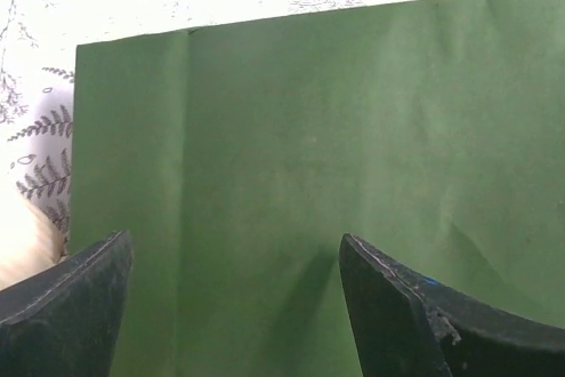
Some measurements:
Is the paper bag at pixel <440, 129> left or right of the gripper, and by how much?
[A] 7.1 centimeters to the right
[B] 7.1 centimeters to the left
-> A
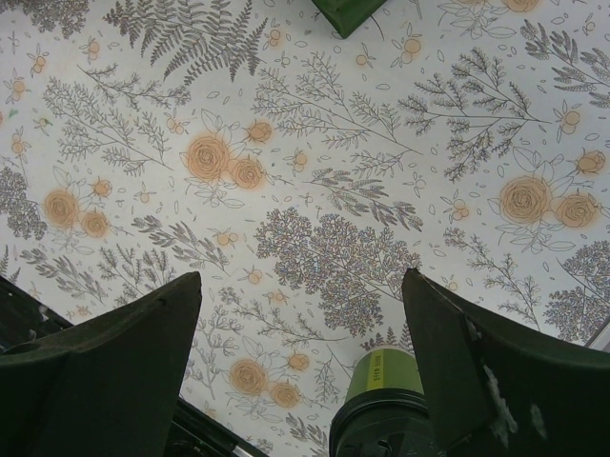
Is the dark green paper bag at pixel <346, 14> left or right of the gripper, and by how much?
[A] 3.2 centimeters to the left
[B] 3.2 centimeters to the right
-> B
